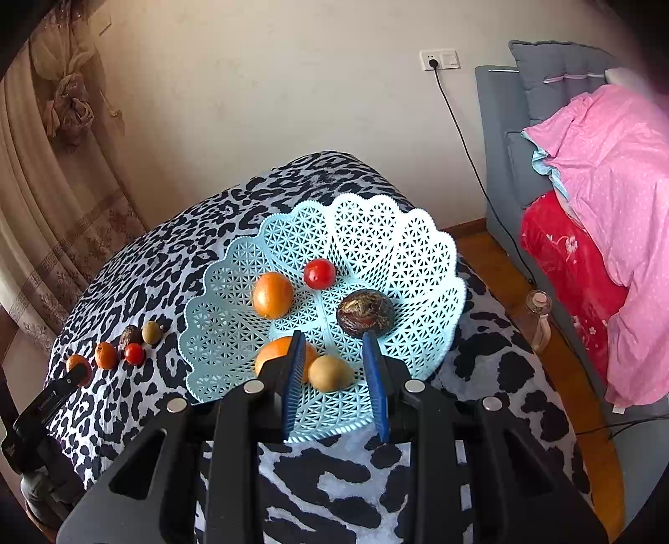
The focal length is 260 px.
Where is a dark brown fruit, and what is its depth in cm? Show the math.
Location: (365, 313)
Opposite edges: (335, 315), (395, 311)
Size in pixels = √((395 - 335)² + (315 - 311)²) = 60 px
Physical size ≈ 4.4 cm
Depth = focal length · physical size / size in pixels = 260 · 4.4 / 60 = 19.1 cm
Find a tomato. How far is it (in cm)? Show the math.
Location: (319, 273)
Opposite edges: (303, 274), (336, 274)
Size in pixels = 336 - 303 = 33 px
Physical size ≈ 3.0 cm
Depth = focal length · physical size / size in pixels = 260 · 3.0 / 33 = 23.6 cm
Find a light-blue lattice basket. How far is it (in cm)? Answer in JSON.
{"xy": [376, 239], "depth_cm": 23.3}
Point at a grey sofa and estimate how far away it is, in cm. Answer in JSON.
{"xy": [502, 138], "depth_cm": 78.1}
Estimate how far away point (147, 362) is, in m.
0.239
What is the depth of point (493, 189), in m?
1.006
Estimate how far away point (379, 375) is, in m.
0.084
